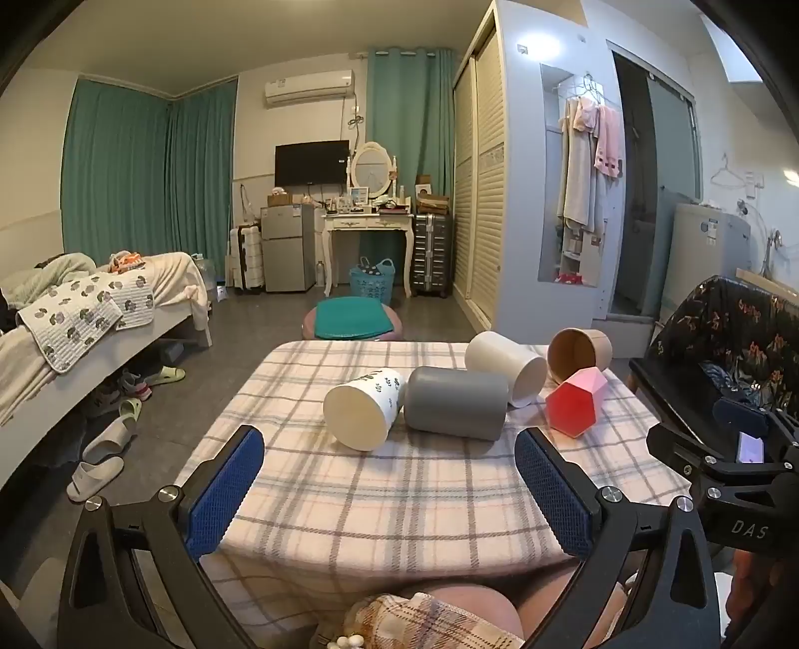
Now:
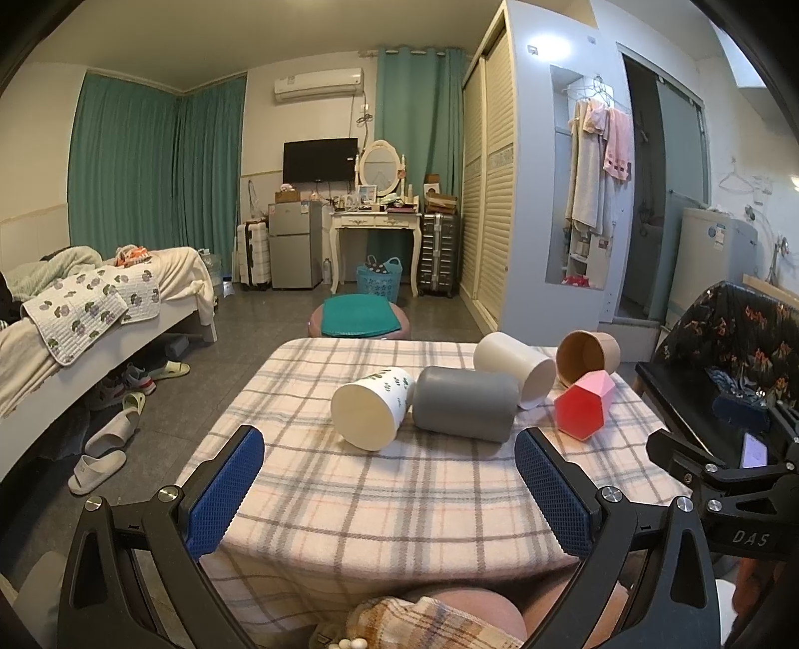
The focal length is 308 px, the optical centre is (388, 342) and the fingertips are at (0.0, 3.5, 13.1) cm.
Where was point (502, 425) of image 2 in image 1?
[493, 423]
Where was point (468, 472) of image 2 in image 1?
[461, 471]
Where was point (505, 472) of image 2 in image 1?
[497, 470]
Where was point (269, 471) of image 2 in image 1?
[265, 473]
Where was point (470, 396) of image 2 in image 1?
[461, 395]
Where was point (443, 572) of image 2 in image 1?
[437, 569]
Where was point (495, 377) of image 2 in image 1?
[486, 376]
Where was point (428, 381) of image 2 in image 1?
[419, 381]
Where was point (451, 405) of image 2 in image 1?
[442, 404]
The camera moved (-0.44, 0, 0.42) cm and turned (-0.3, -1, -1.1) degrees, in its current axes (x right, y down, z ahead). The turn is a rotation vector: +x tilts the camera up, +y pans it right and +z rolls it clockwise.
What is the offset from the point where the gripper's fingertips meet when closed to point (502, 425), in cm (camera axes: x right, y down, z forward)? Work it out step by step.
In image 1: (493, 423)
Lens distortion: small
Without the rotation = (493, 423) rotated by (0.3, 1, 1.1) degrees = (497, 424)
Parallax in x = 497 - 502 = -5 px, too small to triangulate
Estimated depth ≈ 27.3 cm
Right of the camera ≈ 10.9 cm
Down from the camera ≈ 7.9 cm
Offset = (right, down, depth) - fingertips = (10.9, 7.9, 27.3) - (0.0, 3.5, 13.1) = (10.9, 4.4, 14.2) cm
Would the fingertips close on that exact spot? no
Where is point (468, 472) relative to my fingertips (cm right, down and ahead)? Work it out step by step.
In image 1: (461, 471)
Lens distortion: small
Without the rotation = (461, 471) rotated by (0.3, 1, 1.1) degrees = (464, 471)
Parallax in x = 464 - 468 = -4 px, too small to triangulate
Estimated depth ≈ 26.6 cm
Right of the camera ≈ 7.6 cm
Down from the camera ≈ 12.4 cm
Offset = (right, down, depth) - fingertips = (7.6, 12.4, 26.6) - (0.0, 3.5, 13.1) = (7.6, 8.9, 13.5) cm
Would the fingertips close on that exact spot? no
